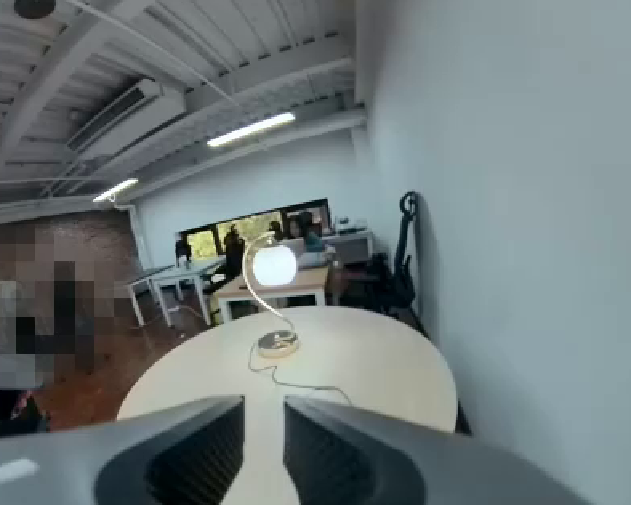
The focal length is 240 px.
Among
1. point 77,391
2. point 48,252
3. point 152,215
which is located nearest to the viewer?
point 77,391

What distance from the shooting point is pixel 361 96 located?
9.728 ft

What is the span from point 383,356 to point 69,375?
333.9cm

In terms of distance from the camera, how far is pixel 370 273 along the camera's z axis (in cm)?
186.4

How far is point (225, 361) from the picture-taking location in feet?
2.40

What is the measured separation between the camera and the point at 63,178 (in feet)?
7.49

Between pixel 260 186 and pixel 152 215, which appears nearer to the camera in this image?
pixel 260 186

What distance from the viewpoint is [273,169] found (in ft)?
13.77

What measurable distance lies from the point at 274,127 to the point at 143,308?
4066mm

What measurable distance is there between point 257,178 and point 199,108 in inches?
76.04

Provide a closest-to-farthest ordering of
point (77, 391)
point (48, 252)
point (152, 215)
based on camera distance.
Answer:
point (77, 391) → point (48, 252) → point (152, 215)

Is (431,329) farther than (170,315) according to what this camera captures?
No

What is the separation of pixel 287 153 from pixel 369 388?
13.594ft

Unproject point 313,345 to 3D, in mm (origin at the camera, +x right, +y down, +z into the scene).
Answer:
(-1, 313, 788)

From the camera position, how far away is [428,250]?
167.0cm

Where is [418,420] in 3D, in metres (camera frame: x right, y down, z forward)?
(0.229, 0.333, 0.427)

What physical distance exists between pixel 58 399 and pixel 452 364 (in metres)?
3.38

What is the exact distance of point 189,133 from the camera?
3.43 meters

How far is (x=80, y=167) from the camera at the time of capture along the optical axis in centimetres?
243.6

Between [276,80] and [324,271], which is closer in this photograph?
[324,271]

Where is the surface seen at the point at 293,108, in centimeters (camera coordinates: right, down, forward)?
(-27.1, -236.3, 374.7)

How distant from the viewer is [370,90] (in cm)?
249.9

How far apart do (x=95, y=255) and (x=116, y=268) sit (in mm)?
585
